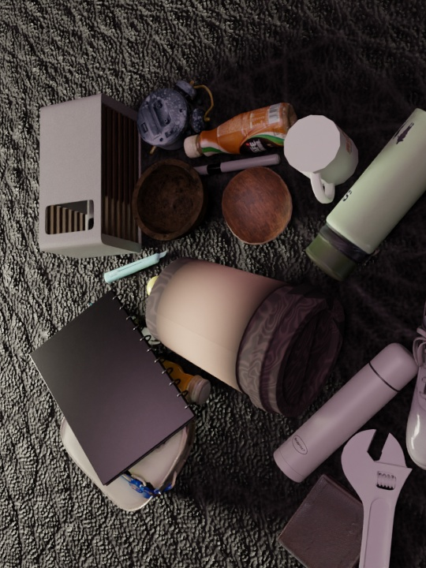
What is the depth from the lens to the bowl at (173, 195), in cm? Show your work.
Opposite edges: (168, 158), (168, 240)
Real size parallel to the image plane ≈ 12.3 cm
Apparent size = 240 - 158 = 82 px
Focal length ≈ 720 px
Distance from the camera = focal length · real size / apparent size = 720 · 12.3 / 82 = 108.0 cm
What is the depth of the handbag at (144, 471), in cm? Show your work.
Opposite edges: (59, 434), (193, 434)
Real size parallel to the image plane ≈ 19.4 cm
Apparent size = 193 - 59 = 134 px
Distance from the camera = focal length · real size / apparent size = 720 · 19.4 / 134 = 104.2 cm
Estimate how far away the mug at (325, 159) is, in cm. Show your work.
Opposite edges: (291, 126), (346, 181)
Real size parallel to the image plane ≈ 10.3 cm
Apparent size = √((346 - 291)² + (181 - 126)²) = 78 px
Distance from the camera = focal length · real size / apparent size = 720 · 10.3 / 78 = 95.1 cm
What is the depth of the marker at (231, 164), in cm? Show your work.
Opposite edges: (196, 171), (279, 158)
Real size parallel to the image plane ≈ 12.4 cm
Apparent size = √((279 - 196)² + (171 - 158)²) = 84 px
Distance from the camera = focal length · real size / apparent size = 720 · 12.4 / 84 = 106.3 cm
